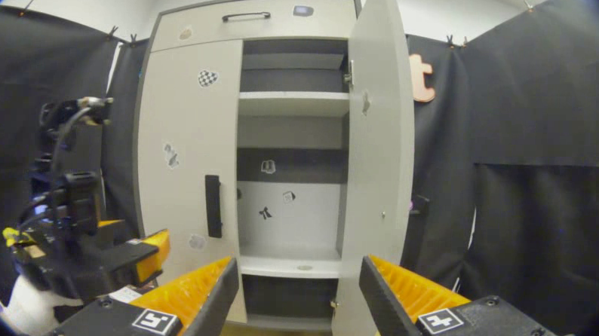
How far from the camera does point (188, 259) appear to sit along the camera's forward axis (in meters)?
0.503

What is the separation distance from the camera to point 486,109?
0.869 m

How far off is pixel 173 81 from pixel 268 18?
280mm

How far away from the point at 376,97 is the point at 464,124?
1.000 meters

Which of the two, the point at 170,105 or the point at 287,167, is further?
the point at 287,167

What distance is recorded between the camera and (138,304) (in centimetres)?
7.3

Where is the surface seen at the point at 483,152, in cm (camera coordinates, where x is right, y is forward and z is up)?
(87.5, 90.7, 8.4)

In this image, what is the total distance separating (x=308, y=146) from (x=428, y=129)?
0.606m

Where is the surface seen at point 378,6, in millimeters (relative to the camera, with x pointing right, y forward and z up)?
(102, 232, 236)

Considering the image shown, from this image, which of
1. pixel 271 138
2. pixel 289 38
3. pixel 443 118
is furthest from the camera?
pixel 443 118

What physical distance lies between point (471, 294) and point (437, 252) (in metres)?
0.356

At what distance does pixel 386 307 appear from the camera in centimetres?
9.1

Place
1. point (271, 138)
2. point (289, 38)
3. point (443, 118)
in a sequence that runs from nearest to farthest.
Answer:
point (289, 38)
point (271, 138)
point (443, 118)

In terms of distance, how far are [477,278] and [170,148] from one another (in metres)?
1.402

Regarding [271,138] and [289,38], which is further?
[271,138]

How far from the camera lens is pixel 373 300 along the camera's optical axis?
0.361 feet

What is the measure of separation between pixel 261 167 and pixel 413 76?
33.81 inches

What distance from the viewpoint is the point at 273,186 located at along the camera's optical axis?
2.700 ft

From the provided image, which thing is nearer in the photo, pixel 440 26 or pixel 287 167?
pixel 287 167

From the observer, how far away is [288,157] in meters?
0.810

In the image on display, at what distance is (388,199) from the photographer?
251 millimetres

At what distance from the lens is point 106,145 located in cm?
89.9

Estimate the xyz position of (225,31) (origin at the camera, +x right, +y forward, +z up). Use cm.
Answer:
(-17.5, 46.9, 36.9)
